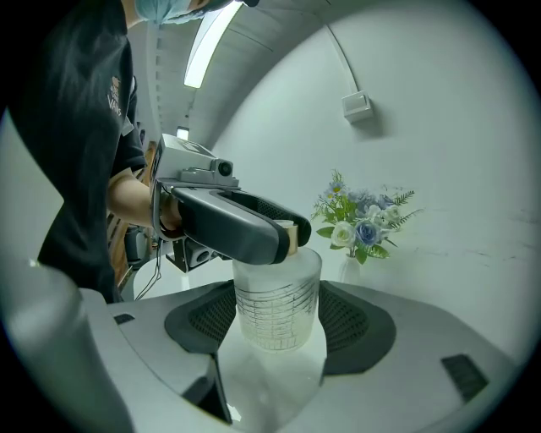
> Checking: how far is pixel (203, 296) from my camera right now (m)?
About 0.064 m from the camera.
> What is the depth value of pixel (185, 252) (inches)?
4.9 in, roughly.
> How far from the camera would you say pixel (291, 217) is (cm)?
It's 11.5 cm away.
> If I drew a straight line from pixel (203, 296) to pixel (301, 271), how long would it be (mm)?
I get 62 mm.
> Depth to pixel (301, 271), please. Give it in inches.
Estimated at 2.9 in.
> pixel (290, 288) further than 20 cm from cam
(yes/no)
No.
